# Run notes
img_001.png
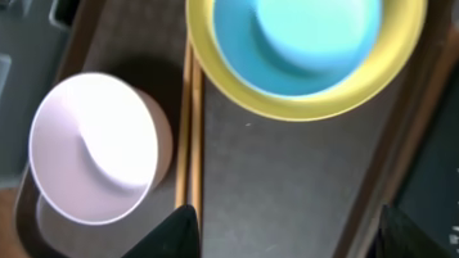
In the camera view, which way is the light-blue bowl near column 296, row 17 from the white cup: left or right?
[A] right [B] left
A
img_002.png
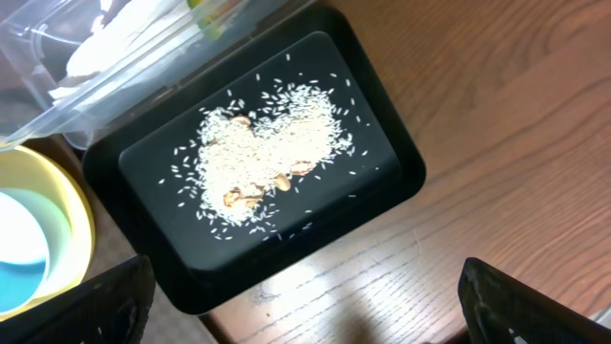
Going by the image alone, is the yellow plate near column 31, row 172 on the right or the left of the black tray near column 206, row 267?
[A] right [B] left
B
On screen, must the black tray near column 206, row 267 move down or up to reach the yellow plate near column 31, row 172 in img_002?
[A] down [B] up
B
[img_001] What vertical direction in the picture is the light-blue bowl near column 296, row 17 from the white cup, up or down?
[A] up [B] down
A
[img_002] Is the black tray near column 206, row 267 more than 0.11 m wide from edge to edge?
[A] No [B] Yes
B
